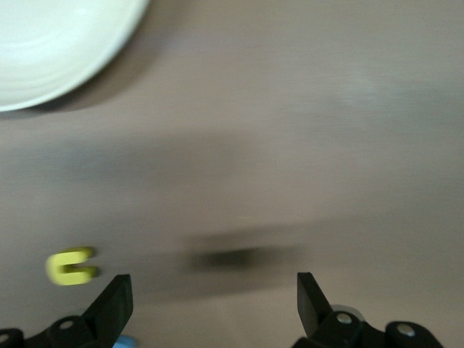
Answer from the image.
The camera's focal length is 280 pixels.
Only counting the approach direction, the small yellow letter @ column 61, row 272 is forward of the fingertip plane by 2.5 centimeters.
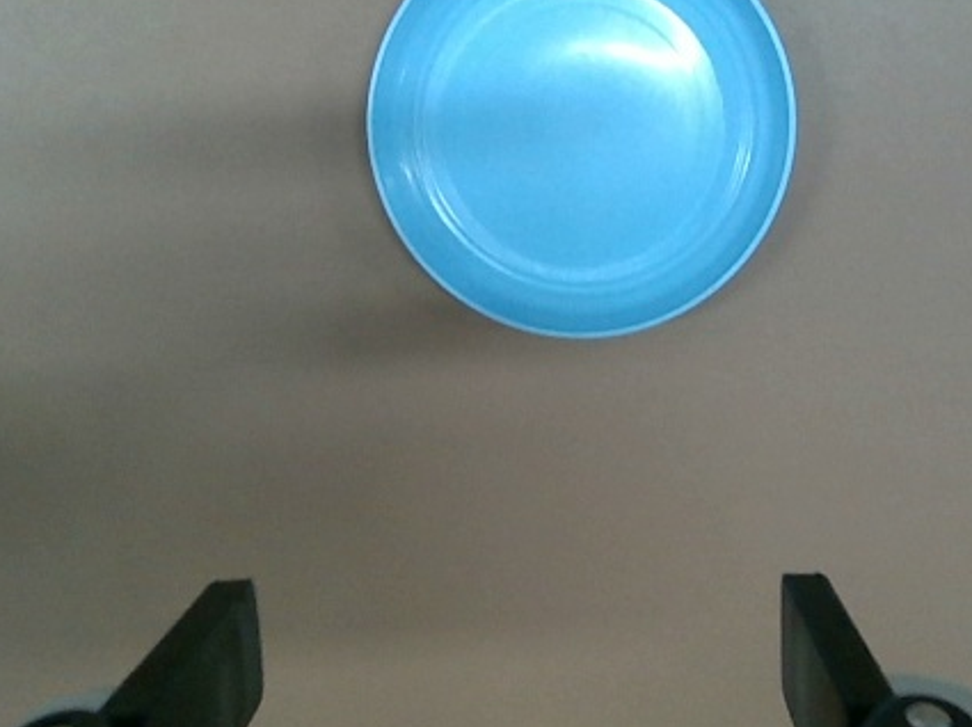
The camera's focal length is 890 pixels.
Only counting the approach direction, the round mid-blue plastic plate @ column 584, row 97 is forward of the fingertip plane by 27.2 centimeters.
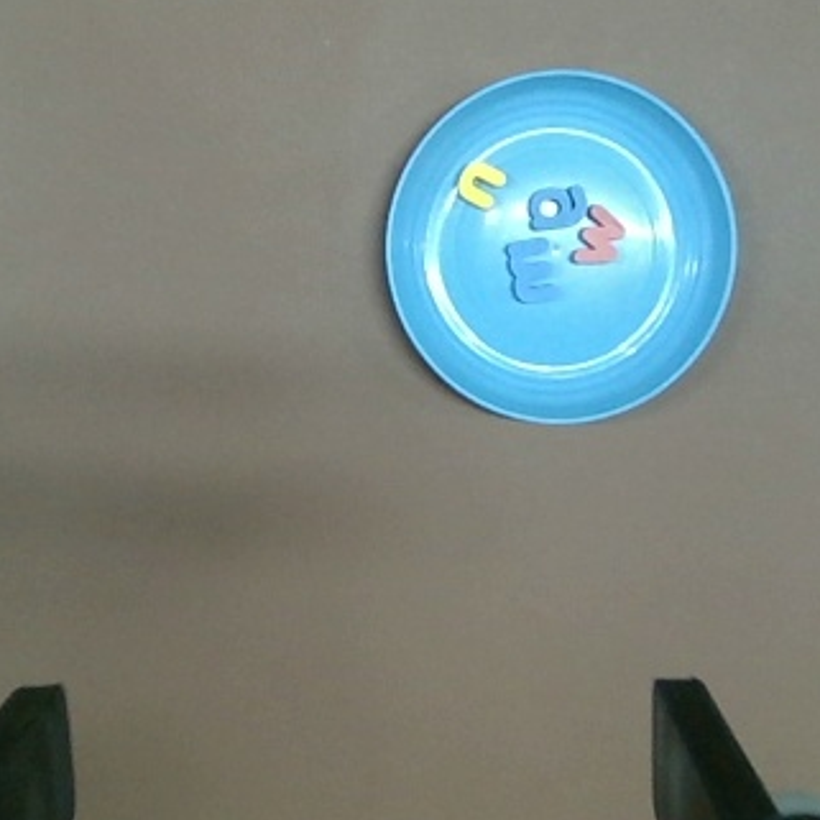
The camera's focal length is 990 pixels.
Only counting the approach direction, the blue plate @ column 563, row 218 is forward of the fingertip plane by 41.8 centimeters.
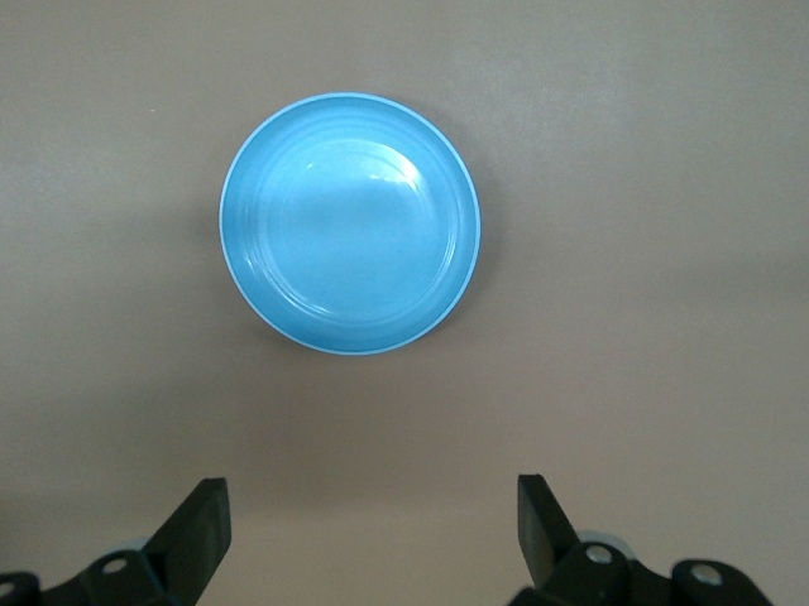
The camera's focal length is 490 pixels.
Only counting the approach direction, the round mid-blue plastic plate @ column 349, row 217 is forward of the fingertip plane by 23.4 centimeters.
